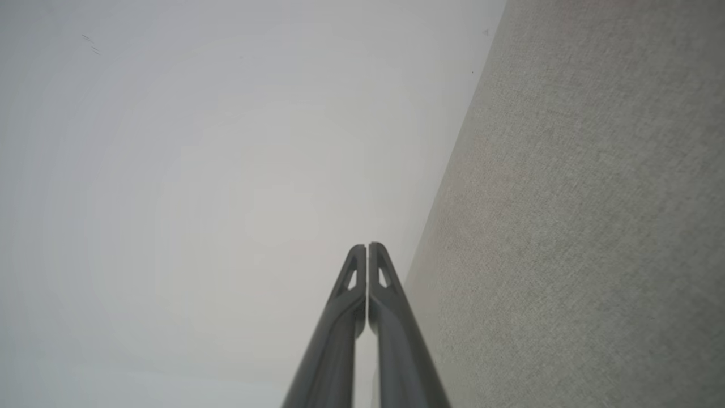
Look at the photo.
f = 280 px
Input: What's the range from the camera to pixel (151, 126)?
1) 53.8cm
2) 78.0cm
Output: 1) 53.8cm
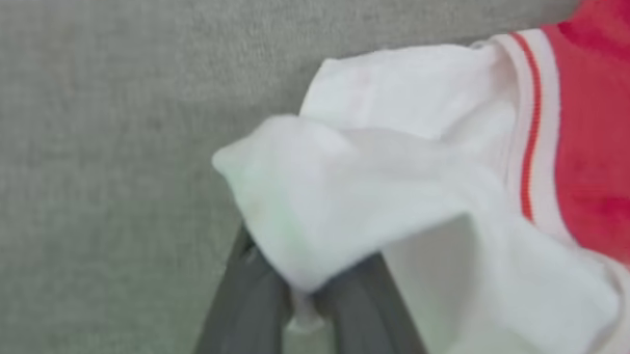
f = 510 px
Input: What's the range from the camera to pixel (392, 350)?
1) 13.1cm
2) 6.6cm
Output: 2) 6.6cm
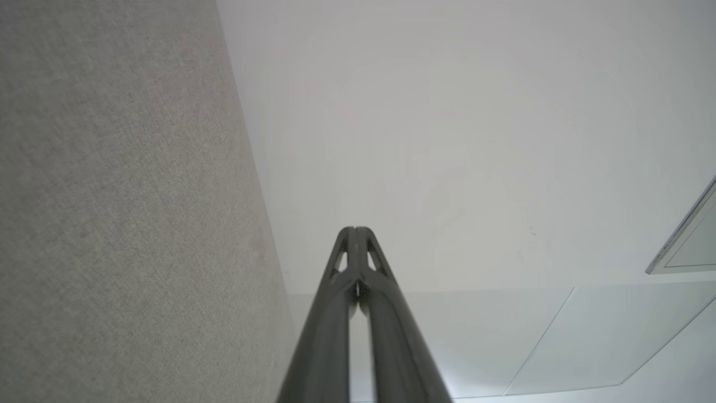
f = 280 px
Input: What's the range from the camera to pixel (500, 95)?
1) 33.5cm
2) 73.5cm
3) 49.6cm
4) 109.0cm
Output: 3) 49.6cm
